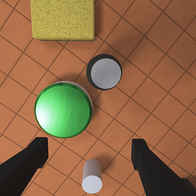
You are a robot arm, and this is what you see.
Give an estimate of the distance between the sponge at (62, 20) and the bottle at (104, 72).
I get 116 mm.
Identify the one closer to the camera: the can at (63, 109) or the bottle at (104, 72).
It looks like the bottle is nearer.
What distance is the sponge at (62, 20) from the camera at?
Roughly 239 mm from the viewpoint.
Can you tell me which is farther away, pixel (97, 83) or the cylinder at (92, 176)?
The cylinder at (92, 176), it's more distant.
